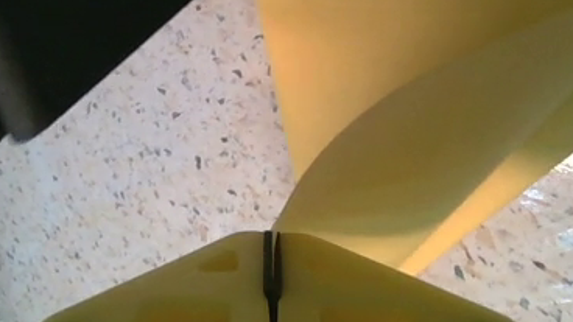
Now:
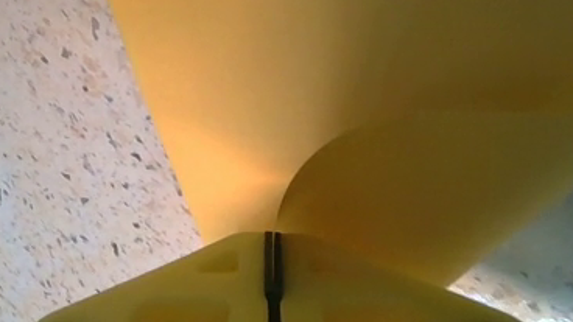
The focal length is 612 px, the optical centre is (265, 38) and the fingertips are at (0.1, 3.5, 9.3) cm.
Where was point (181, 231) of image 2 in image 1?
[269, 145]
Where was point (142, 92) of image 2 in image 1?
[255, 12]
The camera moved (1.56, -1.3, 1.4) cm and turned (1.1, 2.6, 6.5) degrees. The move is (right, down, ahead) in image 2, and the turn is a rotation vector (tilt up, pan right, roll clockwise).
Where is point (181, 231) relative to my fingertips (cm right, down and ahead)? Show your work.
Match in image 1: (269, 145)
Lens distortion: small
Corrected for the turn = (269, 145) rotated by (-1.1, -2.6, -6.5) degrees = (254, 158)
Disparity in x = 254 - 181 = 73 px
Pixels from centre = 254 - 265 = -11 px
Depth = (focal length * move right - pixels from centre * move ahead) / disparity = (612 * 1.56 - (-11) * 1.4) / 73 = (954.72 - (-15.4)) / 73 = 970.12 / 73 = 13.3 cm
Right of the camera = (x - centre x) * depth / focal length = (181 - 265) * 13.3 / 612 = -1.8 cm
Down from the camera = (y - centre y) * depth / focal length = (231 - 38) * 13.3 / 612 = 4.2 cm
From the fingertips = (right, down, depth) - fingertips = (-1.8, 4.2, 13.3) - (0.1, 3.5, 9.3) = (-1.9, 0.7, 4.0) cm
Between the fingers? no
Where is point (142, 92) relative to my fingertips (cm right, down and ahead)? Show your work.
Match in image 1: (255, 12)
Lens distortion: small
Corrected for the turn = (255, 12) rotated by (-1.1, -2.6, -6.5) degrees = (225, 27)
Disparity in x = 225 - 142 = 83 px
Pixels from centre = 225 - 265 = -40 px
Depth = (focal length * move right - pixels from centre * move ahead) / disparity = (612 * 1.56 - (-40) * 1.4) / 83 = (954.72 - (-56)) / 83 = 1010.72 / 83 = 12.2 cm
Right of the camera = (x - centre x) * depth / focal length = (142 - 265) * 12.2 / 612 = -2.5 cm
Down from the camera = (y - centre y) * depth / focal length = (92 - 38) * 12.2 / 612 = 1.1 cm
From the fingertips = (right, down, depth) - fingertips = (-2.5, 1.1, 12.2) - (0.1, 3.5, 9.3) = (-2.6, -2.4, 2.9) cm
Between the fingers? no
